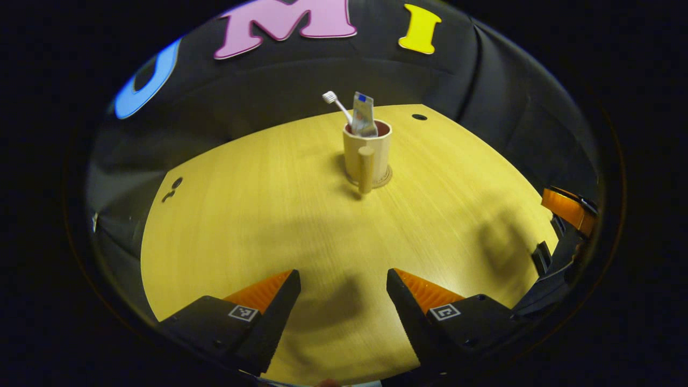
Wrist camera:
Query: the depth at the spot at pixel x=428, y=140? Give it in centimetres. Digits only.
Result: 39
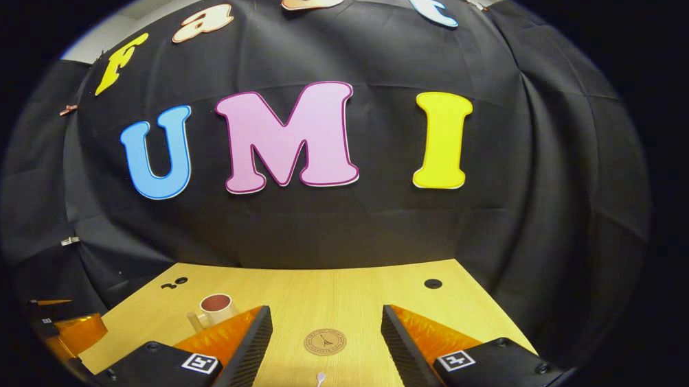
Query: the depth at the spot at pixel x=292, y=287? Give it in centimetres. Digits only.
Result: 58
